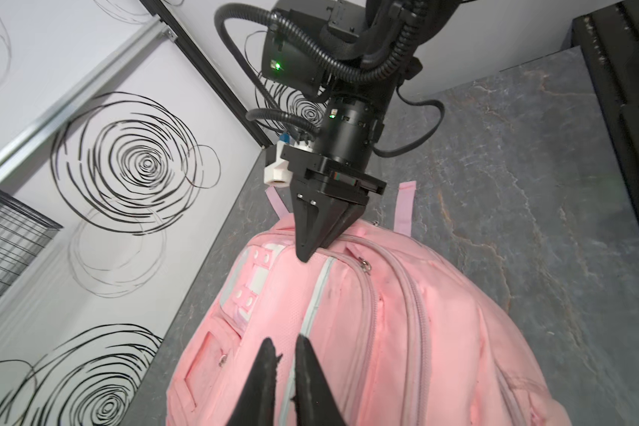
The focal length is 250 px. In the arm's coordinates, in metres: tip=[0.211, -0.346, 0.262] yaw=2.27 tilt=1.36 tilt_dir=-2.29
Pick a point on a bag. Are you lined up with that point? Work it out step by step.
Bag: pixel (426, 355)
Going straight down, the gripper lands at: (395, 413)
Gap right in the picture ≈ 0.030 m
Gap up in the picture ≈ 0.027 m
Picture right, in the arm's axes = (cos(yaw), sin(yaw)) = (cos(2.27), sin(2.27)) = (-0.644, 0.765)
Picture up, in the arm's axes = (-sin(yaw), cos(yaw)) = (-0.765, -0.644)
Move = gap right × picture right + gap up × picture up = 0.030 × (-0.644, 0.765) + 0.027 × (-0.765, -0.644) = (-0.040, 0.006) m
Target = tip + move = (0.211, -0.346) + (-0.040, 0.006) = (0.171, -0.340) m
Length of the move = √((-0.040)² + 0.006²) = 0.040 m
Lined up (within 0.02 m)? 0.040 ≥ 0.02, so no
